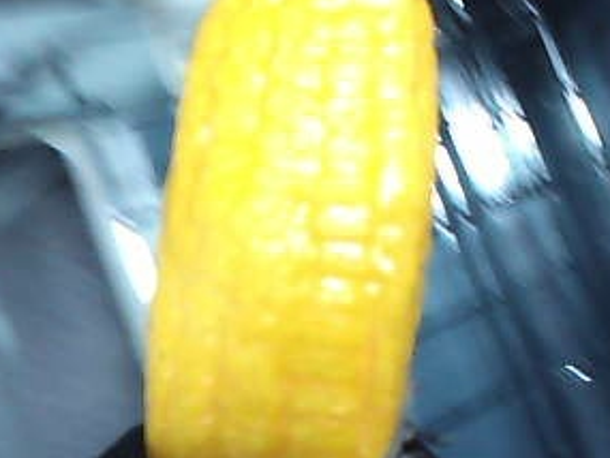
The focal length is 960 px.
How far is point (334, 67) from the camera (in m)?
0.104
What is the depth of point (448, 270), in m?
0.335
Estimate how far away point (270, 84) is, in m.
0.104
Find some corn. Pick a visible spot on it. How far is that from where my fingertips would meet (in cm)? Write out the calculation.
Where the fingertips would meet: at (268, 452), depth: about 13.4 cm
Corn: at (292, 253), depth: about 10.3 cm
Ahead = object depth - fingertip depth = 10.3 - 13.4 = -3.1 cm
Right of the fingertips: about 0.3 cm
Down from the fingertips: about -2.7 cm
Straight-line distance = sqrt(ahead^2 + right^2 + down^2) = sqrt((-3.1)^2 + 0.3^2 + (-2.7)^2) = 4.1 cm
